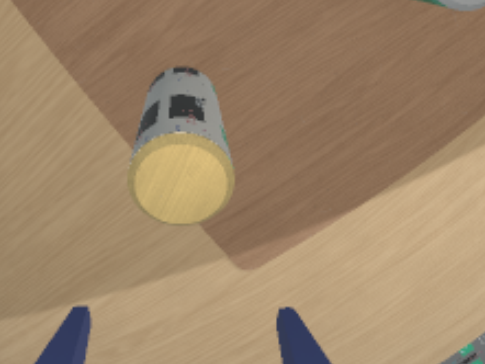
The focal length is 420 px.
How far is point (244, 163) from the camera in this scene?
35.3cm

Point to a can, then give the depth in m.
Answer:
(181, 152), 0.194 m

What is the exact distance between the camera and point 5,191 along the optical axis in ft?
1.119

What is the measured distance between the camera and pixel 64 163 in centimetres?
33.4

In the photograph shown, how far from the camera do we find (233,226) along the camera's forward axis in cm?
38.5

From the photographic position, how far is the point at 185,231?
0.382 metres

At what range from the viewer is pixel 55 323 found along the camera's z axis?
0.430m

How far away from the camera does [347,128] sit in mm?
350
